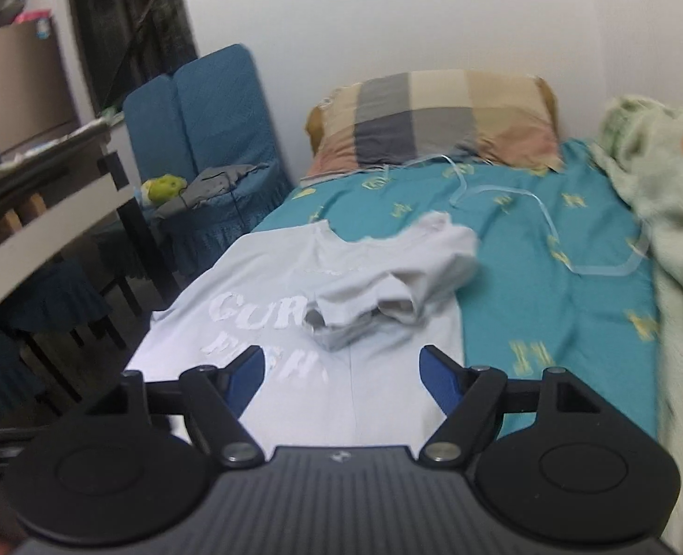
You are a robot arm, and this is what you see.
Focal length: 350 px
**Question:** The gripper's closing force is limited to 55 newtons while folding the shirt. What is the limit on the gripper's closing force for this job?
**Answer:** 55 newtons

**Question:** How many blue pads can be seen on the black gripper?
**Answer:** There are two blue pads on the gripper.

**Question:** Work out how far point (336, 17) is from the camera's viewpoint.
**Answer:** approx. 98.2 centimeters

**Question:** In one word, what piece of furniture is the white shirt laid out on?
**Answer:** Bed

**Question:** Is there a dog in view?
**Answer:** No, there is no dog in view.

